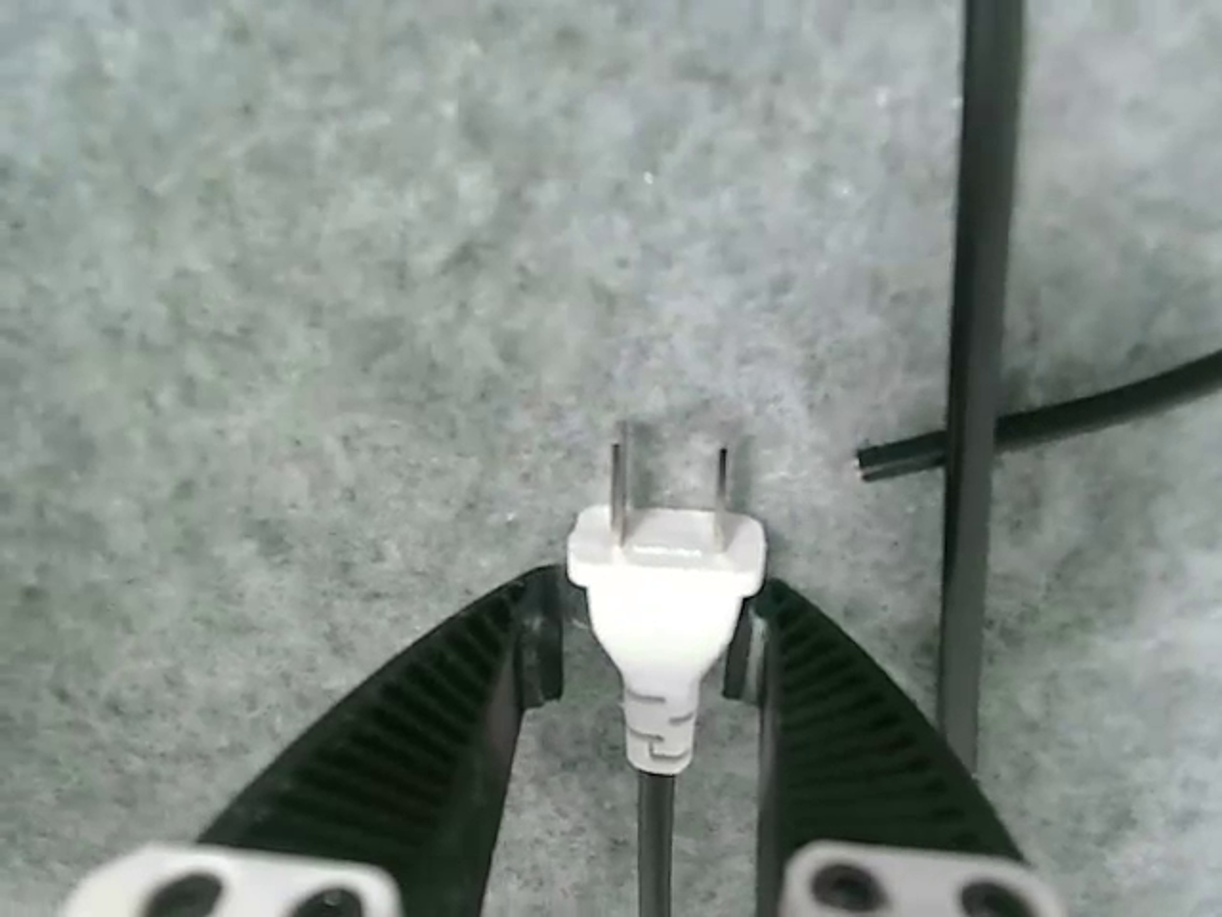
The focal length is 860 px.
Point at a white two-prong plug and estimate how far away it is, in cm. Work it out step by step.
Pixel: (669, 577)
Opposite edges: (567, 563), (732, 630)
Apparent size = sqrt((732 - 567)^2 + (630 - 563)^2) = 178 px
True size ≈ 2.3 cm
Depth = focal length * true size / apparent size = 860 * 2.3 / 178 = 11.1 cm
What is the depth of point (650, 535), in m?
0.110
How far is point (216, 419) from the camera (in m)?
0.112
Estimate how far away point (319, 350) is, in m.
0.106
